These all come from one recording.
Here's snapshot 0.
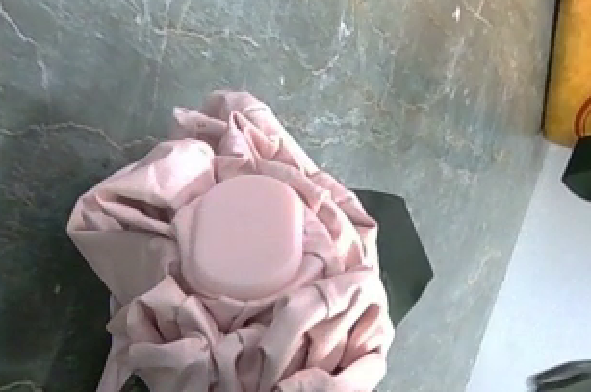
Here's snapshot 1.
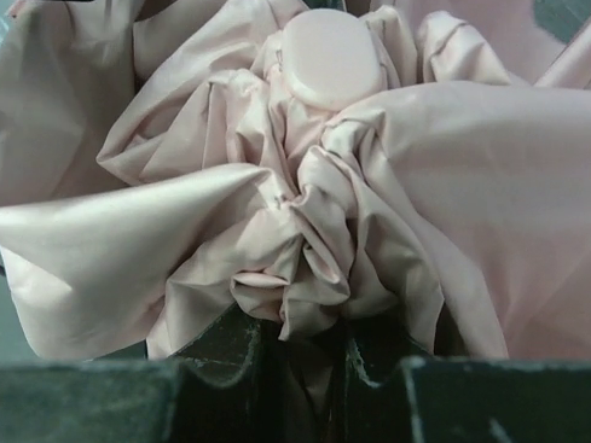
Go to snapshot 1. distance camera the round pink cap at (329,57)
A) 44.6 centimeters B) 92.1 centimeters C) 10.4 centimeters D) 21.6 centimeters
C
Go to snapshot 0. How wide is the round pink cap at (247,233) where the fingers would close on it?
1.5 centimeters
